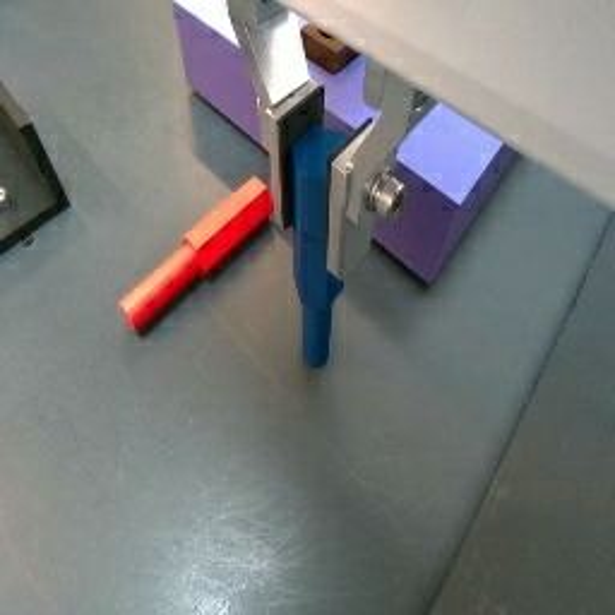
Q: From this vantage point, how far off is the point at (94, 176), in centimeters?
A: 26.3 cm or so.
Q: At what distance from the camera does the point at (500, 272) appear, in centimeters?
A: I'd say 23.7 cm.
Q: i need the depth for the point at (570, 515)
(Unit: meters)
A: About 0.142 m from the camera.
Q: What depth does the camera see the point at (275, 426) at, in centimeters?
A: 18.9 cm or so.
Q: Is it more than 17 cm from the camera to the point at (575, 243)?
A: Yes.
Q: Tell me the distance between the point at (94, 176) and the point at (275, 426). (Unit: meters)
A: It comes to 0.190 m.
